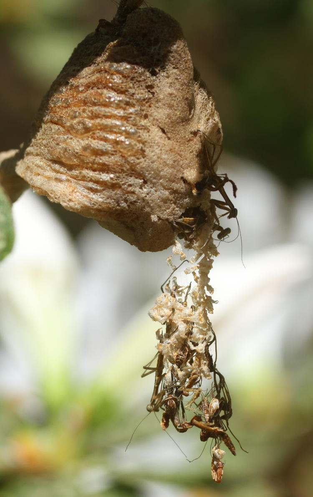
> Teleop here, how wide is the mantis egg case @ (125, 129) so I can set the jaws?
0.025 m
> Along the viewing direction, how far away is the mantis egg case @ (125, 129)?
0.087 m
